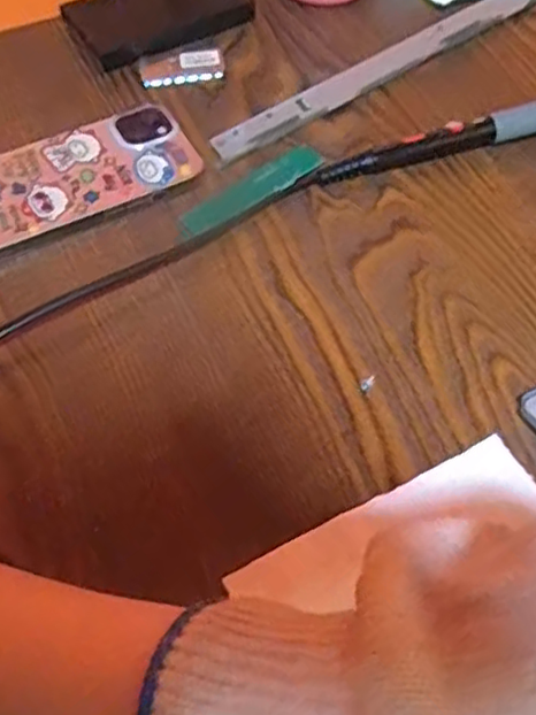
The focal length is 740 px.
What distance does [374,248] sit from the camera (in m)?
0.386

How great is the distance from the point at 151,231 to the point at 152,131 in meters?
0.070

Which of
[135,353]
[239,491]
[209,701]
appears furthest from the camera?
[135,353]

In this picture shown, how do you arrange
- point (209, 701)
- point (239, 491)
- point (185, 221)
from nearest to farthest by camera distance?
point (209, 701) < point (239, 491) < point (185, 221)

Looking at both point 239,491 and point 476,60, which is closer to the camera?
point 239,491

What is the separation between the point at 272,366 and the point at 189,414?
0.148 ft

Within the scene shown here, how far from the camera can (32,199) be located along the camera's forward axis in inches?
15.48

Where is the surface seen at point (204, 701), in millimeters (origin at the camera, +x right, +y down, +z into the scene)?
(-13, 73, 155)

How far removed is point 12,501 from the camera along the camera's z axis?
0.994 ft

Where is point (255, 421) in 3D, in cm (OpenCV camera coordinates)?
(-0.5, 2.9, 33.3)

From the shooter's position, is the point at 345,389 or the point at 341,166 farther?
the point at 341,166

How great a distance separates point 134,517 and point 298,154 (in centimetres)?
21.7

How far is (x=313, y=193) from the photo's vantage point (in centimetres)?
40.6

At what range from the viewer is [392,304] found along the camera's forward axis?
1.205ft

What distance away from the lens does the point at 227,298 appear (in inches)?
14.49

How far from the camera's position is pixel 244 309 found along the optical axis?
364 mm

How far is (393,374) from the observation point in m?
0.345

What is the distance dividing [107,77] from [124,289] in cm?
17.4

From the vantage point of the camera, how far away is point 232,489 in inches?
12.53

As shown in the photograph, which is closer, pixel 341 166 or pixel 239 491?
pixel 239 491

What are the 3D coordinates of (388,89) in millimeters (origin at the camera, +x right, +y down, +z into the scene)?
(72, -160, 450)

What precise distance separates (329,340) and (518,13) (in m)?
0.285

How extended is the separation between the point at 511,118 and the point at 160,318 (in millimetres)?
223
